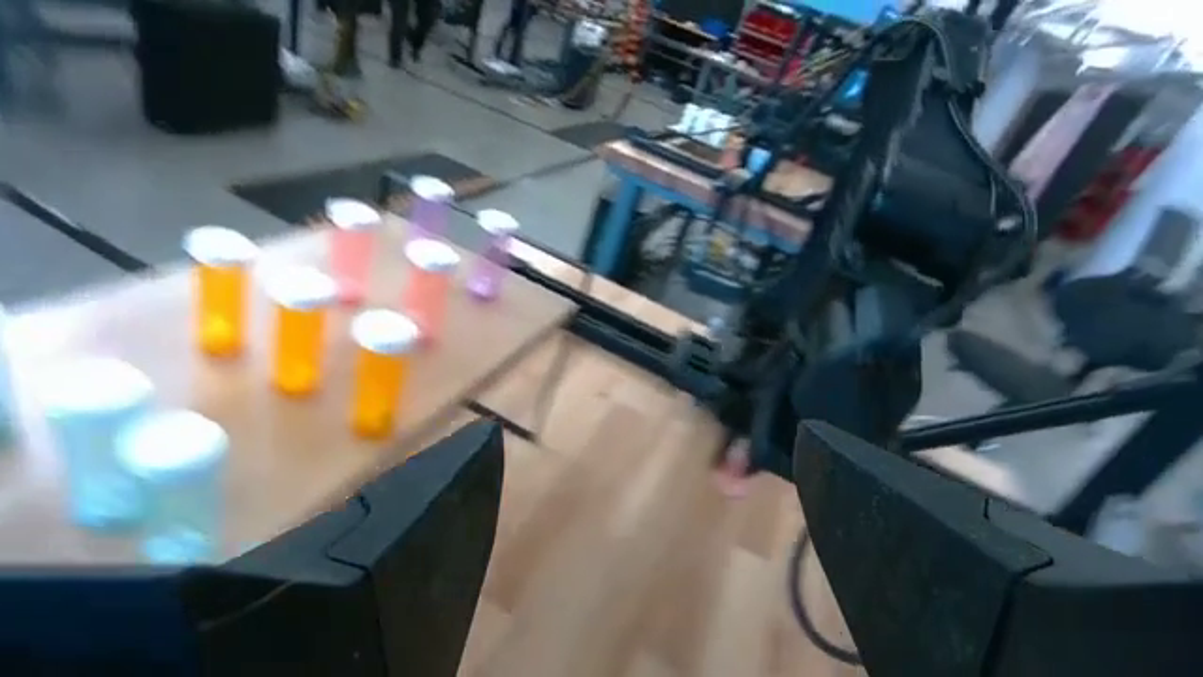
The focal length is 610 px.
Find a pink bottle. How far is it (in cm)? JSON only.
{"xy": [499, 224], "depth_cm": 43.0}
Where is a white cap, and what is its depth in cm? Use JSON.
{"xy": [218, 247], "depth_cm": 29.8}
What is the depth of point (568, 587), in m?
0.444
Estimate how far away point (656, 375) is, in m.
0.736
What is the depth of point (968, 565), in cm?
6.5
